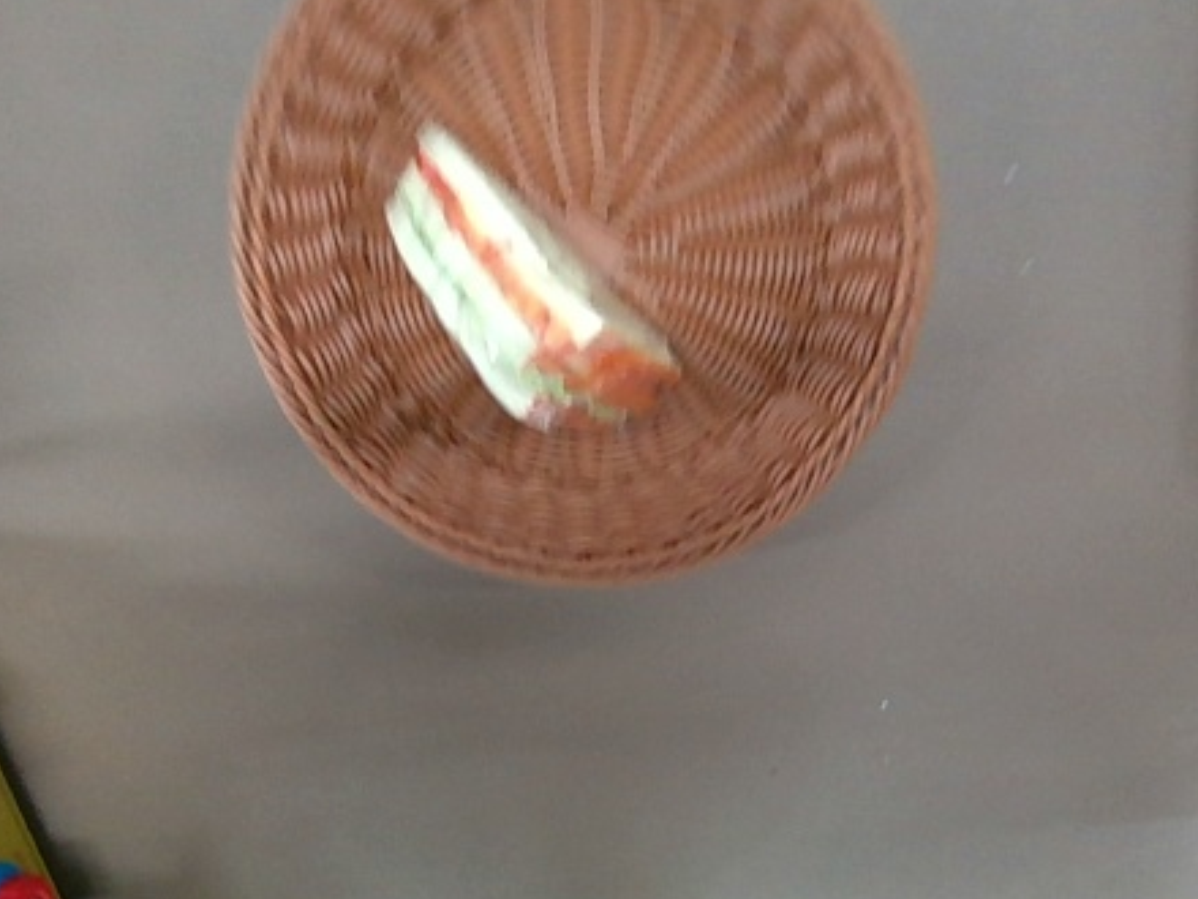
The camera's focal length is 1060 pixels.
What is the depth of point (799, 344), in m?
0.490
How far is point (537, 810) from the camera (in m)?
0.614
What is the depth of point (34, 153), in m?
0.478
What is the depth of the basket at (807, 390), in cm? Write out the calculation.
Physical size ≈ 29.0 cm
Opposite edges: (232, 254), (929, 254)
Size in the image = 929 - 232 = 697 px
Depth = focal length × physical size / size in the image = 1060 × 29.0 / 697 = 44.1 cm
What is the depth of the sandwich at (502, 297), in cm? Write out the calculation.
Physical size ≈ 5.5 cm
Opposite edges: (457, 344), (556, 243)
Size in the image = √((556 - 457)² + (344 - 243)²) = 141 px
Depth = focal length × physical size / size in the image = 1060 × 5.5 / 141 = 41.3 cm
